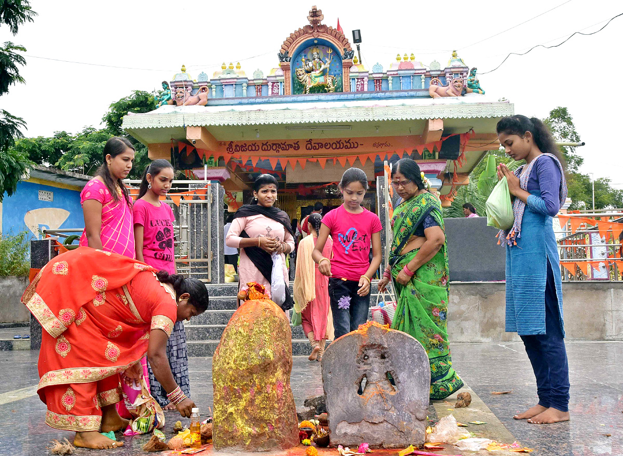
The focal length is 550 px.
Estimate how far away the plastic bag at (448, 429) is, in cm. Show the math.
Edge pixels: (426, 435), (471, 435)
Actual size ~ 24.4 cm
Size in pixels = 471 - 426 = 45 px
Depth = focal length * actual size / size in pixels = 550 * 24.4 / 45 = 298.2 cm
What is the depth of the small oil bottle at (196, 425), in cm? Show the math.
Edge pixels: (194, 407), (195, 448)
Actual size ~ 22.8 cm
Size in pixels = sqrt((195 - 194)**2 + (448 - 407)**2) = 41 px
Depth = focal length * actual size / size in pixels = 550 * 22.8 / 41 = 305.9 cm
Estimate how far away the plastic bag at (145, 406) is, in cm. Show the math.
Edge pixels: (139, 381), (164, 425)
Actual size ~ 30.9 cm
Size in pixels = sqrt((164 - 139)**2 + (425 - 381)**2) = 51 px
Depth = focal length * actual size / size in pixels = 550 * 30.9 / 51 = 333.2 cm
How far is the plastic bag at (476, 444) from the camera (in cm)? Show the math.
Edge pixels: (455, 442), (491, 442)
Actual size ~ 18.6 cm
Size in pixels = 491 - 455 = 36 px
Depth = focal length * actual size / size in pixels = 550 * 18.6 / 36 = 284.2 cm
